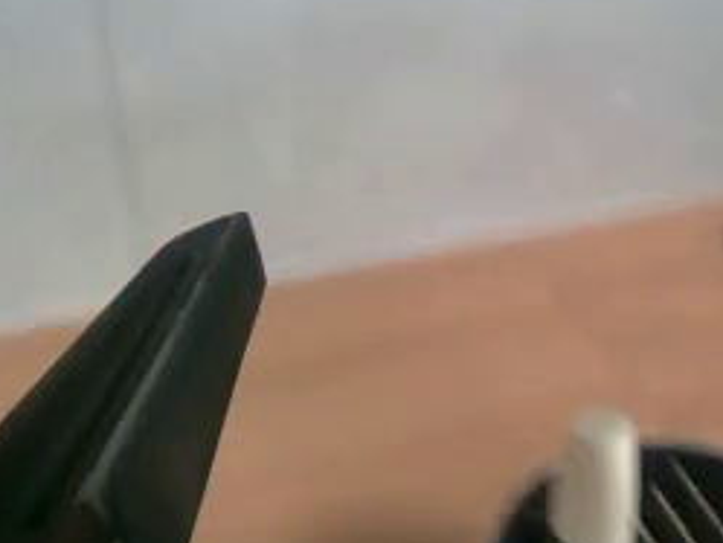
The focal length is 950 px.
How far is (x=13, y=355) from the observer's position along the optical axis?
0.714m

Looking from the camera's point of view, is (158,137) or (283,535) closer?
(283,535)

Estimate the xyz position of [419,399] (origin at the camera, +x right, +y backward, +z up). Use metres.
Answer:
(0.045, -0.681, -0.092)

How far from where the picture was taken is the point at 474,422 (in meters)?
0.665

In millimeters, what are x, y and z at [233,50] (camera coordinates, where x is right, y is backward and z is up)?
(-85, -686, 155)

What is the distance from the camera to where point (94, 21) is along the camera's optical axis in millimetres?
644

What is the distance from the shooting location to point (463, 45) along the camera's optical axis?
744 millimetres

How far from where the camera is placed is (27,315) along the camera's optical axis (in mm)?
748

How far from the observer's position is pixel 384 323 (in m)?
0.754

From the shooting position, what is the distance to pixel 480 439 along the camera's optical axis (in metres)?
0.649

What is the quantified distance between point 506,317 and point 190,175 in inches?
10.53

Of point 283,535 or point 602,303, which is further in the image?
point 602,303

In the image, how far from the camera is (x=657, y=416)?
0.665 metres

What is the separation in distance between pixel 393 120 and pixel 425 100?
3.1 centimetres

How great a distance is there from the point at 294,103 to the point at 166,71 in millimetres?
95

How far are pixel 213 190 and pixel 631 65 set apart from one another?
377 mm

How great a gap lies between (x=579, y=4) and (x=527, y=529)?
0.555 meters

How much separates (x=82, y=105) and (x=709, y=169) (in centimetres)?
60.0

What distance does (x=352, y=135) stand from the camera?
0.754 metres

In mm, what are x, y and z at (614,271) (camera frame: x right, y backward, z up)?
(225, -807, 1)

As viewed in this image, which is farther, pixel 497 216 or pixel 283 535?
pixel 497 216
